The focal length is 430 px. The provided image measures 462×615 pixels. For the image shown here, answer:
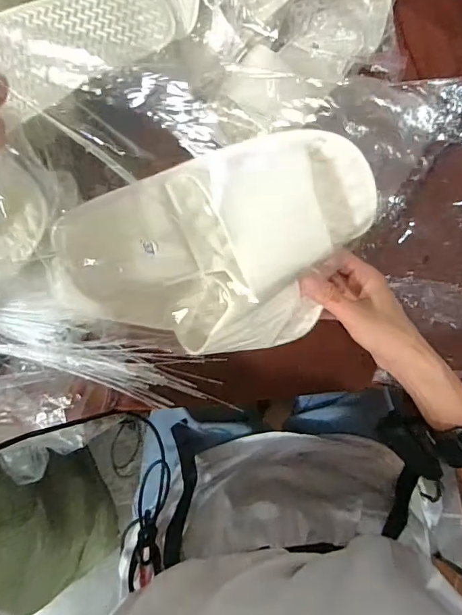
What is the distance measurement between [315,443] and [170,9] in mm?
553

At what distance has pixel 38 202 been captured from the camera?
0.448 meters

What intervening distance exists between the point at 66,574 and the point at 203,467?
63.3cm

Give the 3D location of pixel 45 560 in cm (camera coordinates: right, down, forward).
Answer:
(-34.1, 47.2, 87.1)

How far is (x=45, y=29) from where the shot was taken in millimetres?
438

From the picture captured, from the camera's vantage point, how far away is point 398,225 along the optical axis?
469 mm

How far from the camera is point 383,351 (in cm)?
36.6

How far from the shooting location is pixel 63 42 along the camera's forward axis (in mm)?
439

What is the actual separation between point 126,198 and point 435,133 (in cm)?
39.4

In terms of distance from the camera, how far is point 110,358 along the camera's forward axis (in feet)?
1.526

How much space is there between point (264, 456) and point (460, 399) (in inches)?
12.95

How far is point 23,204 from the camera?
0.443 m

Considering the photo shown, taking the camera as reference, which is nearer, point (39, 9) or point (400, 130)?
point (39, 9)

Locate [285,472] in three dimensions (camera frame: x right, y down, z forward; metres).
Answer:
(0.073, 0.216, 0.572)

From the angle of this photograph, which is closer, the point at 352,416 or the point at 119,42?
the point at 119,42

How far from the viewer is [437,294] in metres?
0.441

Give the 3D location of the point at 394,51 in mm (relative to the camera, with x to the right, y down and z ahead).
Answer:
(204, -319, 509)

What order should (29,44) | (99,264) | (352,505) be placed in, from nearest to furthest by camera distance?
(99,264), (29,44), (352,505)

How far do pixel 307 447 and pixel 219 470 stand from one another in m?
0.128

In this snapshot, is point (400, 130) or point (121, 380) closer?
point (121, 380)

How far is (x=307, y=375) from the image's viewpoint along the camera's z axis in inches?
27.66

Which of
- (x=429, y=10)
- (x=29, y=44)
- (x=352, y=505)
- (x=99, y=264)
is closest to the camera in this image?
(x=99, y=264)

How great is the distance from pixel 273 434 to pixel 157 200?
1.464 feet
